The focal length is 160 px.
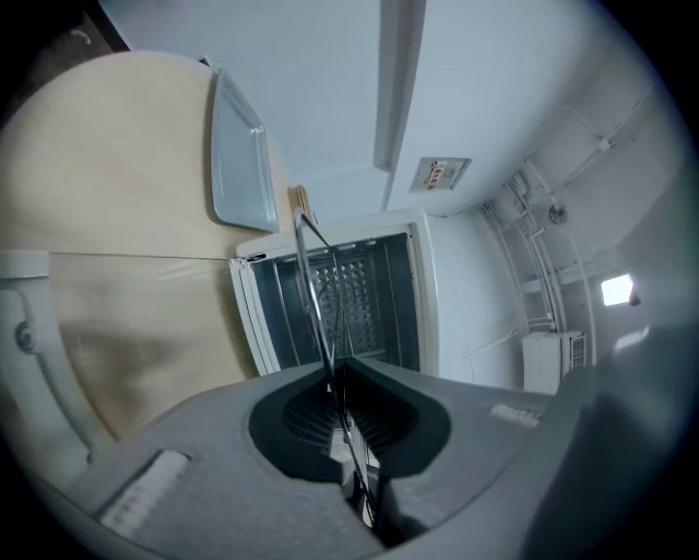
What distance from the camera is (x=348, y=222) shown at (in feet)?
0.633

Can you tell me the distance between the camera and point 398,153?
1.098 meters

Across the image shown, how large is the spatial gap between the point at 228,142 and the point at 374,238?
316 mm

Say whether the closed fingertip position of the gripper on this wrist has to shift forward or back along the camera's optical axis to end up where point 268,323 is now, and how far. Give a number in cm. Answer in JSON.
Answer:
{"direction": "forward", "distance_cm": 10.8}

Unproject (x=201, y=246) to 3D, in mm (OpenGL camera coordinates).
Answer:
(-172, 38, -158)

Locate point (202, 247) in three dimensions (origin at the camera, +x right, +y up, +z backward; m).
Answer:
(-0.171, 0.037, -0.160)

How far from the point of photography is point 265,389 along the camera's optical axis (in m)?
0.064

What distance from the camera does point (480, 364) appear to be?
1.548m

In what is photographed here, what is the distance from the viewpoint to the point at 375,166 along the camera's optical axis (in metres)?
1.336

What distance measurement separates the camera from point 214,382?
13.4 cm

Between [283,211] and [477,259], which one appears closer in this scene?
[283,211]

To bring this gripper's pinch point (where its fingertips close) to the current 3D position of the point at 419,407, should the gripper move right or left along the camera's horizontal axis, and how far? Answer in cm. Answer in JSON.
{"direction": "right", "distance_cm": 2.3}

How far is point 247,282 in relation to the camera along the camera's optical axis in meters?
0.197

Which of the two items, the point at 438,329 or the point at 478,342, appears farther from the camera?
the point at 478,342

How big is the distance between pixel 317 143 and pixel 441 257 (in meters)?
1.817

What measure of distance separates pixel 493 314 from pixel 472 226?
4.017 feet

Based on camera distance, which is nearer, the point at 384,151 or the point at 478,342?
the point at 384,151

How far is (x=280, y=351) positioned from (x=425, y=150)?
5.206ft

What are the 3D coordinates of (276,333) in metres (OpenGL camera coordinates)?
(-0.103, -0.082, -0.230)

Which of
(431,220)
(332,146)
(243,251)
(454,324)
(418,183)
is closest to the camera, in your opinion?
(243,251)

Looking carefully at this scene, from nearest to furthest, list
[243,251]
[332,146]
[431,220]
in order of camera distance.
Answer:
[243,251] → [332,146] → [431,220]

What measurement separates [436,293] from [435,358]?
0.313 ft

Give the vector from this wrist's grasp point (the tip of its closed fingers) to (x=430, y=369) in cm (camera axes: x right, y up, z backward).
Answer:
(11.7, -7.9, -9.7)

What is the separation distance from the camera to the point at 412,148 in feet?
3.352

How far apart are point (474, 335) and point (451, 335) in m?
0.332

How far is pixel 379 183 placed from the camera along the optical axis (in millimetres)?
1469

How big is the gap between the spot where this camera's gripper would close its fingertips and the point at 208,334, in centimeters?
16.5
